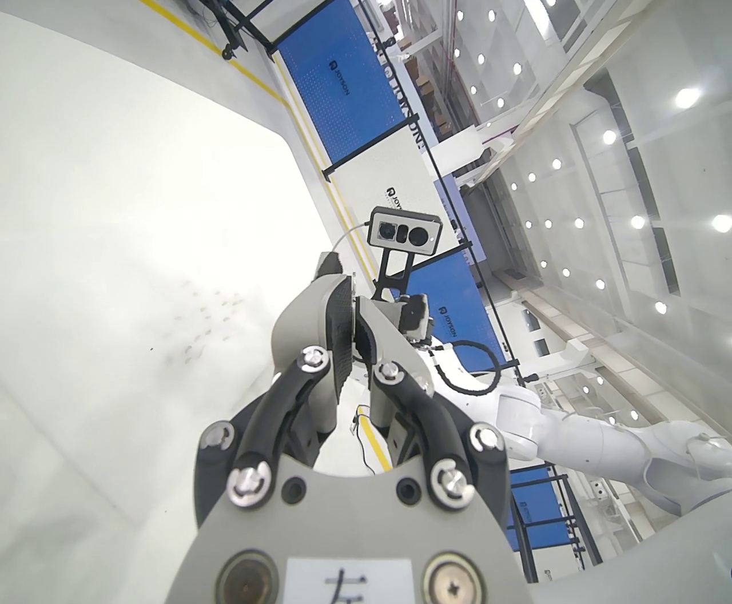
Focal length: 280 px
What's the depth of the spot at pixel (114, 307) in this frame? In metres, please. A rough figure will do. 0.20 m.
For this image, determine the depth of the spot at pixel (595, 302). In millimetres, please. 5027 mm.
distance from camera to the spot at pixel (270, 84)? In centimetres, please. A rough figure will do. 238 cm.
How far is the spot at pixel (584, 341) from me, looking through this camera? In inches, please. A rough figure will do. 200 in.
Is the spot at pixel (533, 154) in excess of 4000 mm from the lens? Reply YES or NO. YES.
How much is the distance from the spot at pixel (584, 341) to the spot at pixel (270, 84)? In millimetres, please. 6450 mm.
